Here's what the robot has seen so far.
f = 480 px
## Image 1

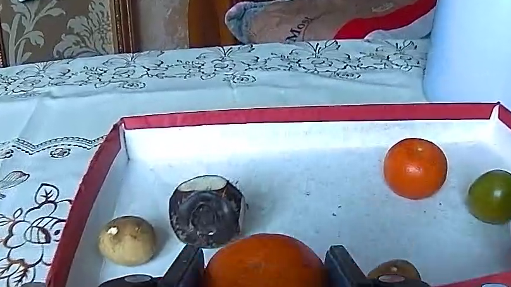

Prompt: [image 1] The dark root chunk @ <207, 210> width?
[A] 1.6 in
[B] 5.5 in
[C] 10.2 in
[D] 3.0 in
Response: A

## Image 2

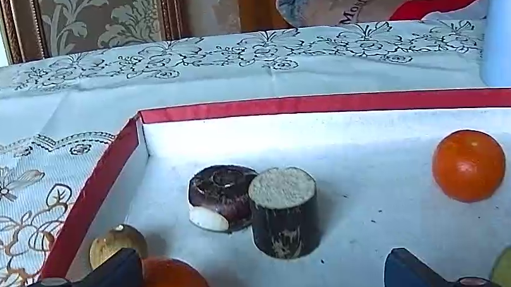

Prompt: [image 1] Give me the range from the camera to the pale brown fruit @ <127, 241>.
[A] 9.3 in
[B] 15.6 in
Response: A

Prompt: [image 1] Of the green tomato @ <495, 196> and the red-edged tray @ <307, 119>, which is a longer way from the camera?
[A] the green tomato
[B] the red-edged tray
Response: B

